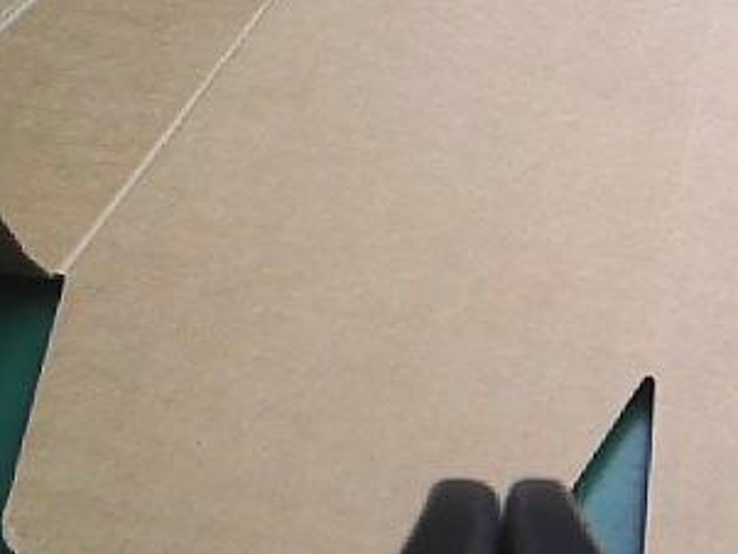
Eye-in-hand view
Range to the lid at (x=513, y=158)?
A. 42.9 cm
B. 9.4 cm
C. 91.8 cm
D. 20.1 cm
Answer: A
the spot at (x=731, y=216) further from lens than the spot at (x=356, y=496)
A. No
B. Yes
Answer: B
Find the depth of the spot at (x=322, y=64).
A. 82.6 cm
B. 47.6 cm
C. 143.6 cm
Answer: B
